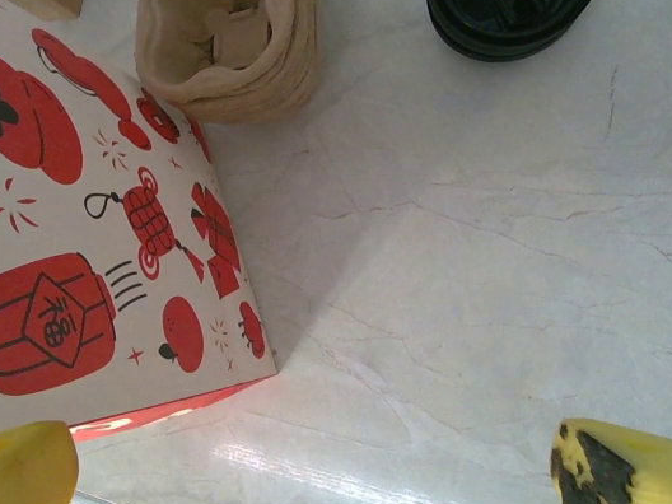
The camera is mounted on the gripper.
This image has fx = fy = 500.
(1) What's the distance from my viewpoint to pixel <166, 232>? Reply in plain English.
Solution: Close to 0.253 meters.
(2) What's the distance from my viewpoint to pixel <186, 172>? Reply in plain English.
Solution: Close to 0.303 meters.
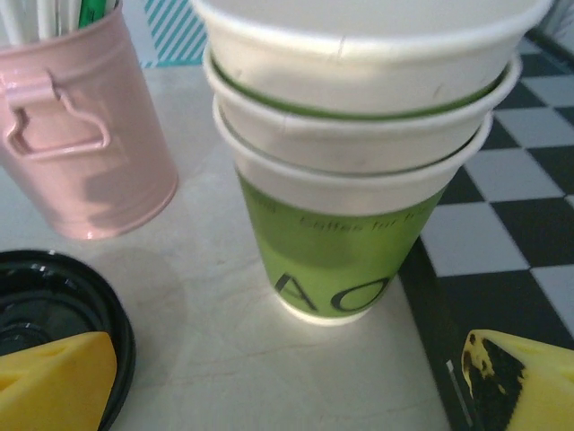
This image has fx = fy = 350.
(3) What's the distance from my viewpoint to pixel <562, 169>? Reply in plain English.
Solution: Close to 0.191 meters.
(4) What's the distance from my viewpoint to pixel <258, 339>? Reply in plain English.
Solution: Close to 0.174 meters.
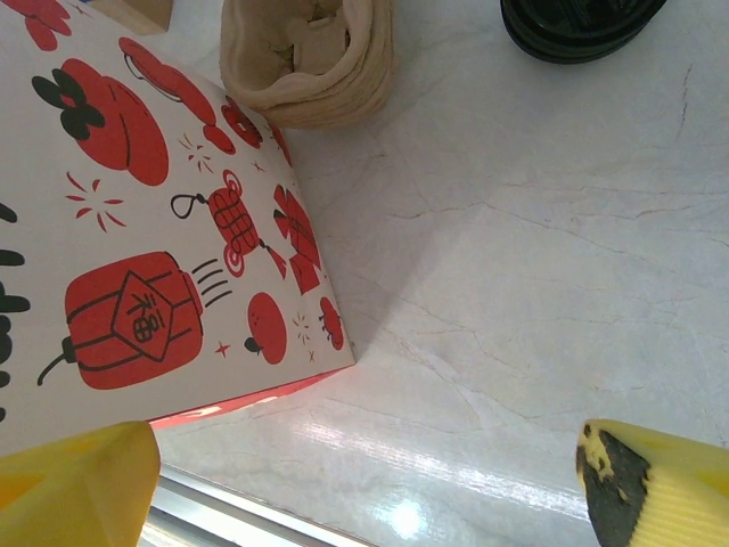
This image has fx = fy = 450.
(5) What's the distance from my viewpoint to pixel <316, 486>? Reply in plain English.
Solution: Close to 0.338 meters.
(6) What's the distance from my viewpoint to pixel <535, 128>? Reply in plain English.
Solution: Close to 0.288 meters.
